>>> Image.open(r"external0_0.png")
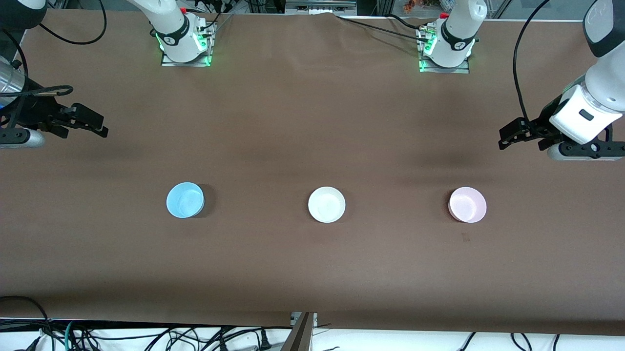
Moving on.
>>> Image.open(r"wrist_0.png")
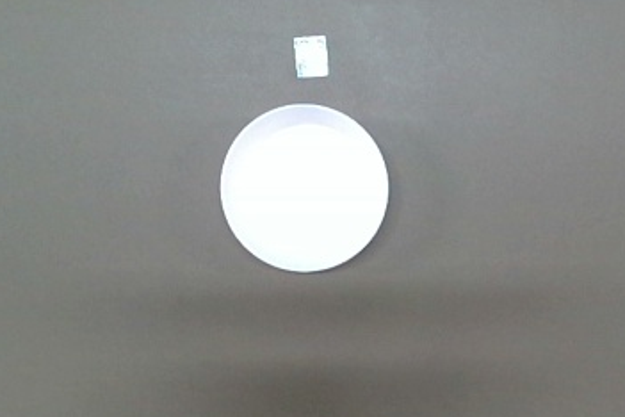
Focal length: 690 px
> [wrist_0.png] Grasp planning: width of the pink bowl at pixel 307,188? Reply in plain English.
12.4cm or so.
